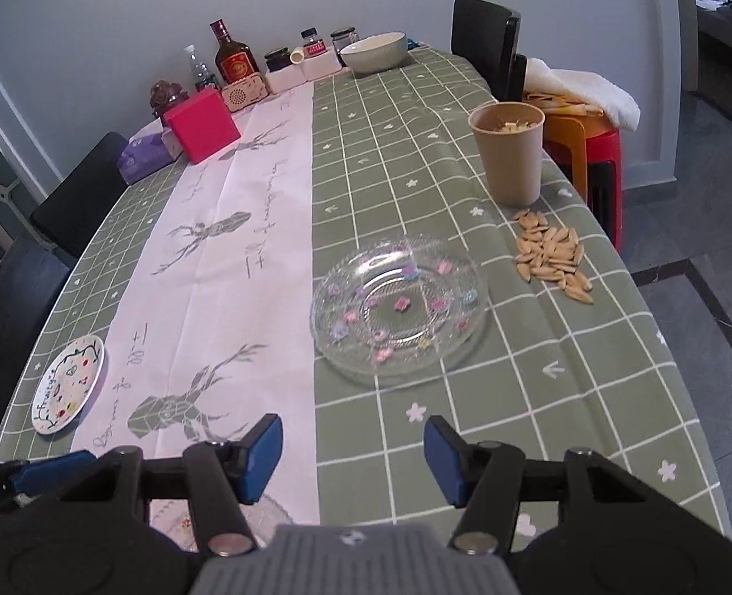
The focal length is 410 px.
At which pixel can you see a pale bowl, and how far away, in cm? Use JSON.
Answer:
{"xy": [374, 52], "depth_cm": 76.8}

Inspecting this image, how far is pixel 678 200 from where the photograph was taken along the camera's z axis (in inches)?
51.07

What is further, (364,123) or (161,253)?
(364,123)

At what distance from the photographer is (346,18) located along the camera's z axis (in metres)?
0.929

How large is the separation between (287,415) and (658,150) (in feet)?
5.181

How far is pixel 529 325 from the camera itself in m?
0.300

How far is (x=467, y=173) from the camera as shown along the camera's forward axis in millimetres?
462

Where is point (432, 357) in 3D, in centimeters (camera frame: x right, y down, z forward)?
(4.9, 4.4, 30.9)

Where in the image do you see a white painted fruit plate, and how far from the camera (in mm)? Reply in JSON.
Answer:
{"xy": [67, 384], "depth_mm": 426}

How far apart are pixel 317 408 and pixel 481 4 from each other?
82.8 centimetres

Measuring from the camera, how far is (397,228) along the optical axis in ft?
1.407

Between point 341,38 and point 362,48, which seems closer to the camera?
point 362,48

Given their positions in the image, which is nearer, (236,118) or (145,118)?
(236,118)

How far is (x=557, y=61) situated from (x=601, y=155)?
1.235 ft

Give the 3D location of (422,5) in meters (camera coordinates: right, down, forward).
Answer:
(0.152, -0.777, 0.909)

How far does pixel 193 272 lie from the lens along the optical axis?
0.501 meters

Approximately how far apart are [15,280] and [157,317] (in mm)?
427

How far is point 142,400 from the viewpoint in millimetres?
372

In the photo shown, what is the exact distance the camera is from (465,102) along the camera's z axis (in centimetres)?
59.3
